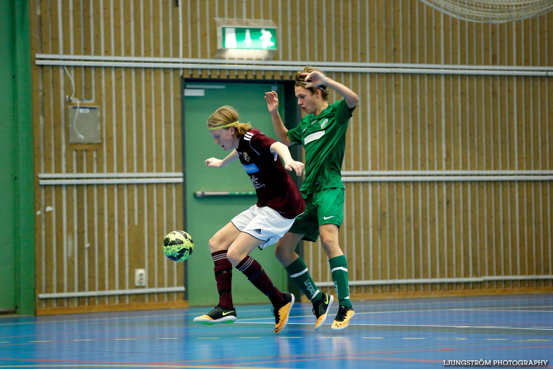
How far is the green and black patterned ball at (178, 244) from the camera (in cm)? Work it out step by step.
Opposite edges: (162, 245), (194, 245)
Physical size ≈ 30.7 cm
Size in pixels = 194 - 162 = 32 px
Focal length ≈ 1330 px
Depth = focal length * physical size / size in pixels = 1330 * 30.7 / 32 = 1276.0 cm
